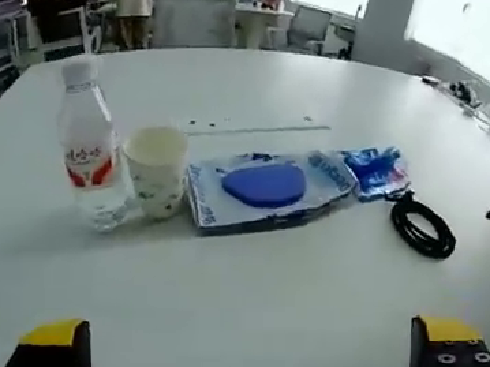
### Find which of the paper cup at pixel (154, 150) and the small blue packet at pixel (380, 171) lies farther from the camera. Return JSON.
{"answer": "small blue packet"}

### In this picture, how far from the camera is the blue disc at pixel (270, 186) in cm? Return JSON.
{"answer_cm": 35.2}

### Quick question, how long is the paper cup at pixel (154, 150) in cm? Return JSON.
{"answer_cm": 9.5}

